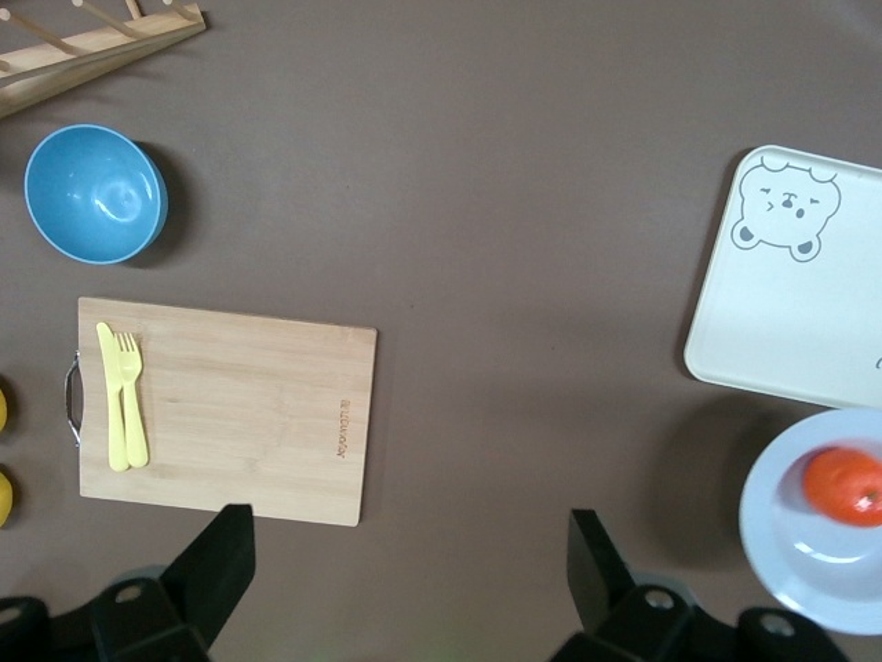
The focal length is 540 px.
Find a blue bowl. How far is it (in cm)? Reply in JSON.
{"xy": [97, 196], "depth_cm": 56.2}
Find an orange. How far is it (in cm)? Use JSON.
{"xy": [844, 476], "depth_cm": 56.0}
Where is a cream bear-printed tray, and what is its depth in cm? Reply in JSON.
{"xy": [788, 313], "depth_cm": 60.8}
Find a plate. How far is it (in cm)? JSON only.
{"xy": [819, 564], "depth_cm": 64.3}
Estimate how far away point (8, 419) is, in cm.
61.9
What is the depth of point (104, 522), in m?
0.642
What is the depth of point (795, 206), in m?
0.589
